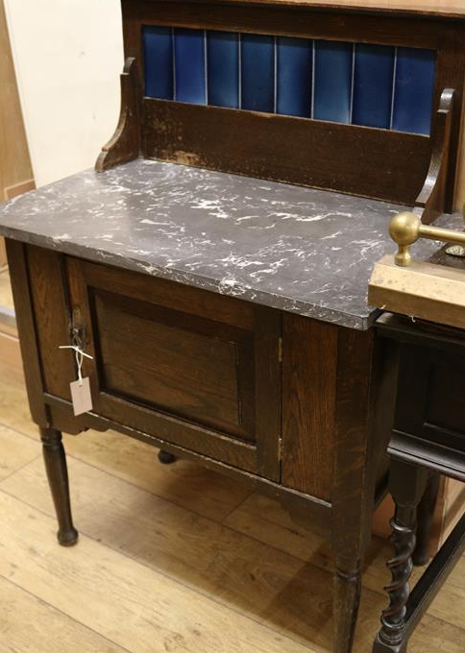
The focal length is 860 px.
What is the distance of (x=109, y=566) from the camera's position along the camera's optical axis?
2.05 metres

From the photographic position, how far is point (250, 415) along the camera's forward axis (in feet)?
5.03

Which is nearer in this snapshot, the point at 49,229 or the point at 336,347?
the point at 336,347

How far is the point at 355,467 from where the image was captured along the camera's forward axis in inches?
56.3

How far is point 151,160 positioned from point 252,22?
403mm

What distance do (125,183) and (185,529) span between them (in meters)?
0.88

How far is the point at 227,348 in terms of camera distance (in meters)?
1.50

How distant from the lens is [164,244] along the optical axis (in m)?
1.52

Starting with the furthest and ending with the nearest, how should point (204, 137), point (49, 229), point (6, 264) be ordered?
point (6, 264), point (204, 137), point (49, 229)

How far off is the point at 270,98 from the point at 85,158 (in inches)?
27.9

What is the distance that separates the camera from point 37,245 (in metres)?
1.60

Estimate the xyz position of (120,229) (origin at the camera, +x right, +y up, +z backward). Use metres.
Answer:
(-0.21, 0.18, -1.59)

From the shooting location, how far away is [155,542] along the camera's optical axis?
6.94ft

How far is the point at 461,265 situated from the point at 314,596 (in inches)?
39.1

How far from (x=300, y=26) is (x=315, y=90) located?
0.12m

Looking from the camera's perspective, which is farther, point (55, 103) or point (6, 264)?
point (6, 264)

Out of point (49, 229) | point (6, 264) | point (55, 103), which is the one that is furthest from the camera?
point (6, 264)

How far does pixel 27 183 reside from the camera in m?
2.93

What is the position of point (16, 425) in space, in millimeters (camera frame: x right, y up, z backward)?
(-656, -302, -2612)

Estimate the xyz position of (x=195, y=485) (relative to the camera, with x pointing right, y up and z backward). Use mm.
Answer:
(-99, -427, -2307)

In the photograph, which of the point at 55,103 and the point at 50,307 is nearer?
the point at 50,307

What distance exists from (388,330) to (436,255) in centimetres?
13

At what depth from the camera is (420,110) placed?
161cm
